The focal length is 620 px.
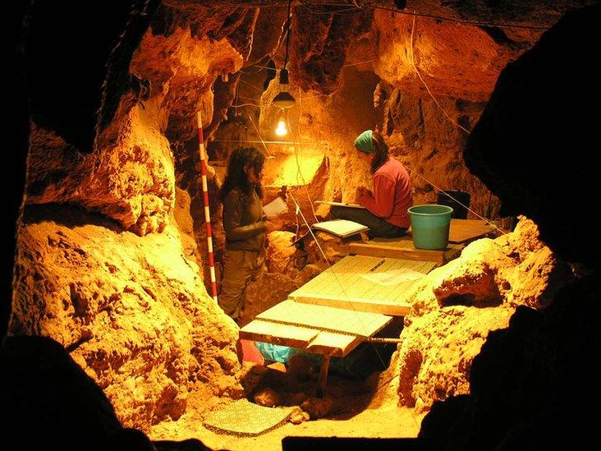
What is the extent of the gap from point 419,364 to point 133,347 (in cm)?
291

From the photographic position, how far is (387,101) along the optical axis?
45.9 feet

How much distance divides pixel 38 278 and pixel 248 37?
397 centimetres

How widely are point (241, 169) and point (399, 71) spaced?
2.72 metres

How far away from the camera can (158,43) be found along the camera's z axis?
6.18 metres

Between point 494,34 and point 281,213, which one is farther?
point 281,213

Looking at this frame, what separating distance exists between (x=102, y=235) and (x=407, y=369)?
132 inches

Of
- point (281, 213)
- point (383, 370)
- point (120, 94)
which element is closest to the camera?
point (120, 94)

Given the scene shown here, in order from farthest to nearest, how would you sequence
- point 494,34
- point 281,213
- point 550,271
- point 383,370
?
point 281,213 → point 383,370 → point 494,34 → point 550,271

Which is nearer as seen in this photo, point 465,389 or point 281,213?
point 465,389

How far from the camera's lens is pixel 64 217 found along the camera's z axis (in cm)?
547

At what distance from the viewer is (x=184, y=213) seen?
875 centimetres

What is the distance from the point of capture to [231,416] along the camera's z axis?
641 cm

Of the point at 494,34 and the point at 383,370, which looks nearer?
the point at 494,34

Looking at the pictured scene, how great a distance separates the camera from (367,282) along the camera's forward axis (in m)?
7.96

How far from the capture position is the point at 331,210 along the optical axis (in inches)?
400

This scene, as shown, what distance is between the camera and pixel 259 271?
1024 centimetres

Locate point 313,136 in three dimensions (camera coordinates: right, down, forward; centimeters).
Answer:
(30, -209, 1470)

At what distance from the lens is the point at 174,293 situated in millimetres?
6303

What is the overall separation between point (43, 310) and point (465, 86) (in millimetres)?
5566

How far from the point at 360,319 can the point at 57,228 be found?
136 inches

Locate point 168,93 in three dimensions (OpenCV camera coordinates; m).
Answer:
(-1.50, -1.51, 7.21)

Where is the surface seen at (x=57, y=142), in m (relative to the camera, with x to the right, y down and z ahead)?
(-1.84, -0.63, 4.82)
